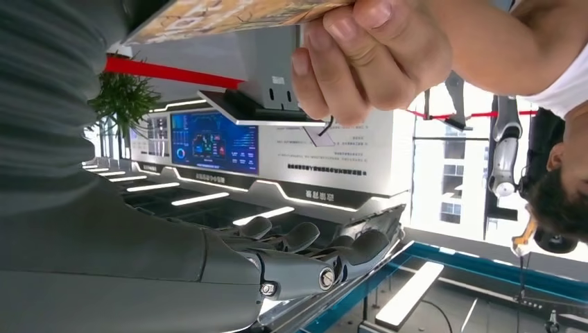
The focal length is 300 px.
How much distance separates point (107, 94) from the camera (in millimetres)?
2452

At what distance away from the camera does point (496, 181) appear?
4.848 feet

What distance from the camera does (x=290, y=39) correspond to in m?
1.330
